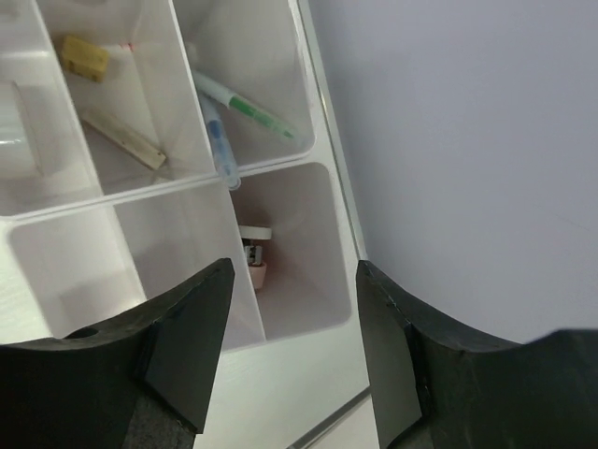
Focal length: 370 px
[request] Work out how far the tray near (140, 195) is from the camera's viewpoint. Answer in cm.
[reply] Close to 17.1 cm.
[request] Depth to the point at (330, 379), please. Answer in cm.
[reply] I'd estimate 37.8 cm.
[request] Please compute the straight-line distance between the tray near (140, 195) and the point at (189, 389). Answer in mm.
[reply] Estimated: 104 mm.
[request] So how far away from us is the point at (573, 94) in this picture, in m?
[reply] It's roughly 0.214 m from the lens.
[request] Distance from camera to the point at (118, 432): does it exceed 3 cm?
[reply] yes
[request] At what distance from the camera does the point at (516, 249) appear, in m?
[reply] Its depth is about 0.282 m.
